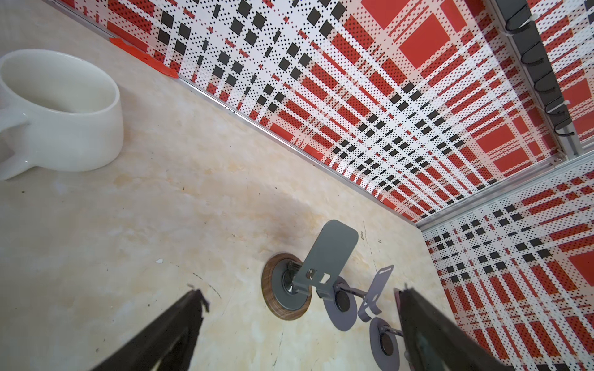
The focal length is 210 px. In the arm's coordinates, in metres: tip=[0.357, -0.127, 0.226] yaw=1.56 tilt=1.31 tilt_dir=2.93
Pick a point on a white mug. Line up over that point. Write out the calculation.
White mug: pixel (60, 112)
Spot straight below the gripper: (176, 357)
Error right in the image ≈ -0.178 m
Error up in the image ≈ 0.142 m
Image right, in the arm's axes = (cos(yaw), sin(yaw)) = (cos(1.56), sin(1.56)) = (0.011, 1.000)
Image up, in the arm's axes = (-sin(yaw), cos(yaw)) = (-1.000, 0.011)
Move = error right × image right + error up × image up = -0.178 × (0.011, 1.000) + 0.142 × (-1.000, 0.011) = (-0.144, -0.176) m
Target = tip + move = (0.357, -0.127) + (-0.144, -0.176) = (0.213, -0.303) m
Length of the move = √((-0.144)² + (-0.176)²) = 0.227 m
Lined up to begin with (within 0.02 m)? 0.227 ≥ 0.02, so no
